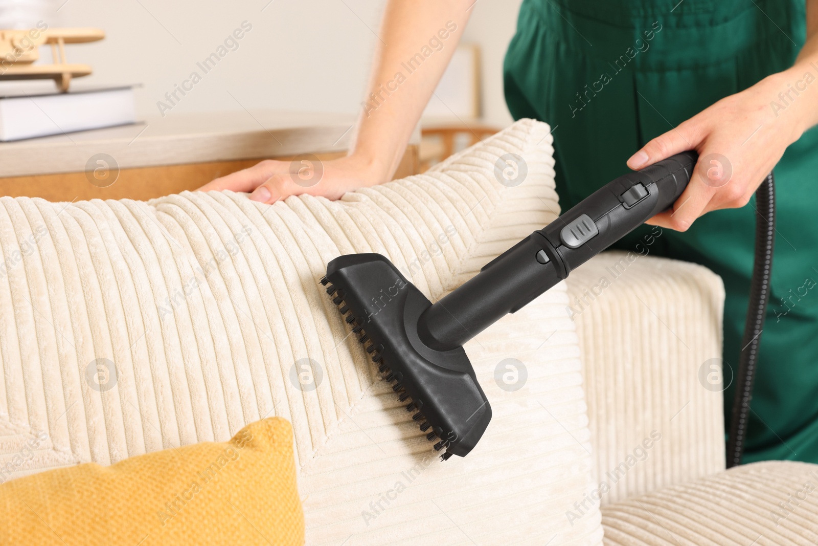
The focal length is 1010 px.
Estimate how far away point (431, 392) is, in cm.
72.5
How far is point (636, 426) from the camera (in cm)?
111.5
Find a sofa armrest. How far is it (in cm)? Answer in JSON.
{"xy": [650, 369], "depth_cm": 111.6}
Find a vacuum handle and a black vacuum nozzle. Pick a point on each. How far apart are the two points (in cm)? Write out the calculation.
Vacuum handle: pixel (555, 252), depth ≈ 76.2 cm
Black vacuum nozzle: pixel (484, 302), depth ≈ 73.9 cm
Difference in the image plane ≈ 6.6 cm
Depth difference = 76.2 − 73.9 = 2.3 cm
Total distance = √(difference in the image plane² + depth difference²) = √(6.6² + 2.3²) = 7.0 cm
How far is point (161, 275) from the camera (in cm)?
73.0
